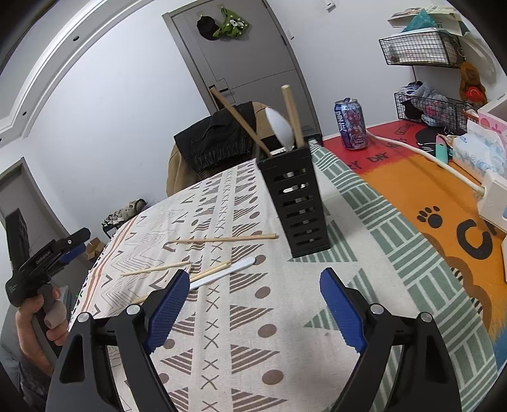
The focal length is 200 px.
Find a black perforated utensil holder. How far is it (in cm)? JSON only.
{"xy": [287, 173], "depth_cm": 16.2}
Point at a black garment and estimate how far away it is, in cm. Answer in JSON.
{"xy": [217, 140], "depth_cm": 59.5}
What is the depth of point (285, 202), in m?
0.180
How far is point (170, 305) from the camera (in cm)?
8.2
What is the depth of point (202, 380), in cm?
13.4
